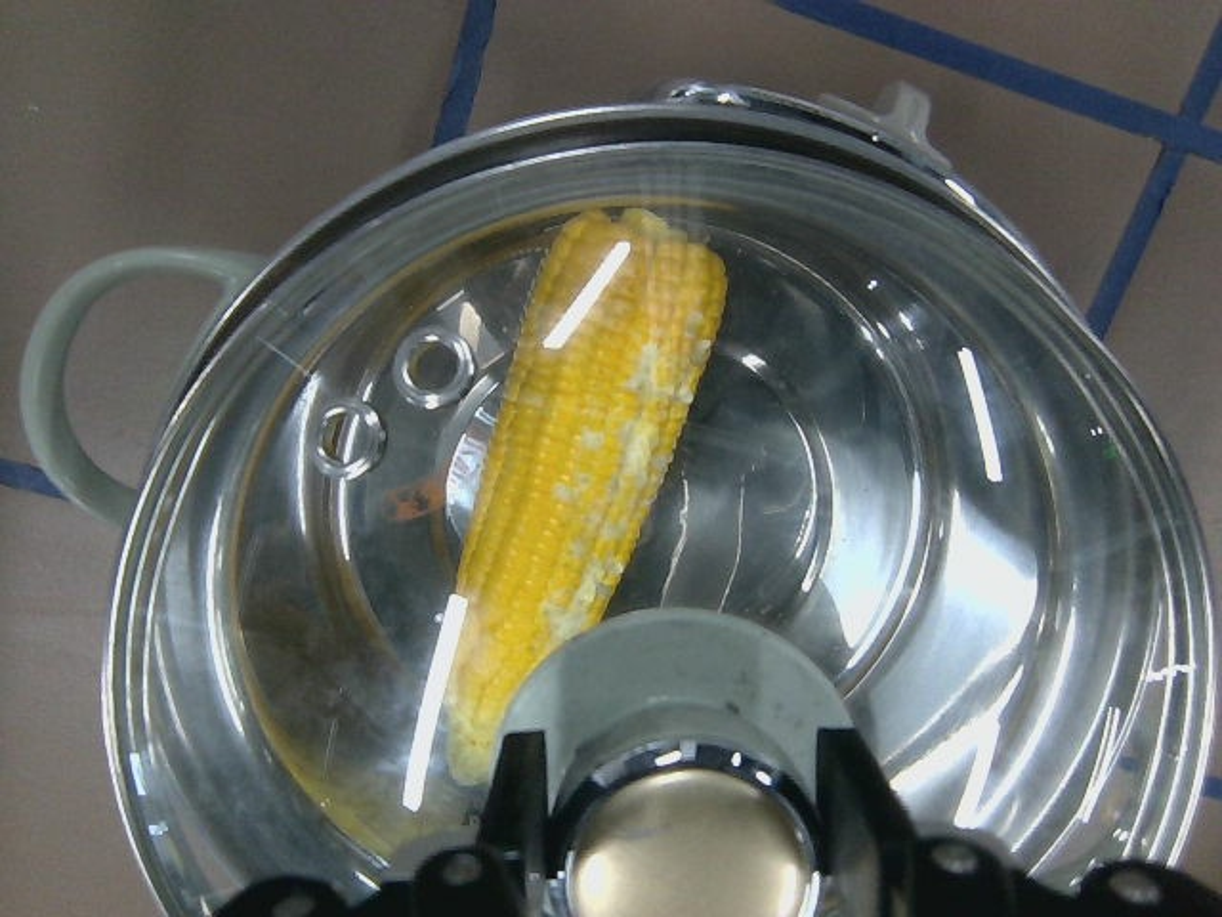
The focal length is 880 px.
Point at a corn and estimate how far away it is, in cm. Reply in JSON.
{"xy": [625, 306], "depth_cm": 22.5}
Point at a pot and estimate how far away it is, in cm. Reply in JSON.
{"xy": [923, 482], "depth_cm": 27.5}
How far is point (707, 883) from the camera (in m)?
0.135
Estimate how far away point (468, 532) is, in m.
0.262
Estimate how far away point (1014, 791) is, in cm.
23.5
